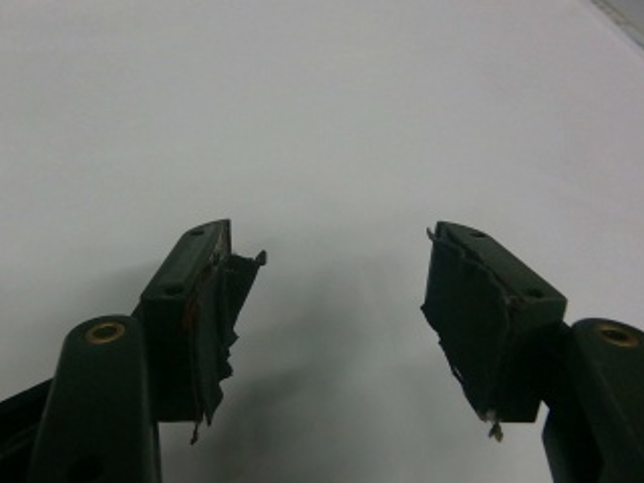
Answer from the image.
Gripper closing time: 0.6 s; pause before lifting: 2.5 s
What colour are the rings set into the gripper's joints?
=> Brassy gold
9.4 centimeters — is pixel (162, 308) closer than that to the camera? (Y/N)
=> Y
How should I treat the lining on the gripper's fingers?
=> Gently, since its edges are torn
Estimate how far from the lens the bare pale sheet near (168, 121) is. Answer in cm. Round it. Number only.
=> 16
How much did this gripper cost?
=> Can't tell from the photo
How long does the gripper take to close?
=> The gripper takes 0.6 s to close.
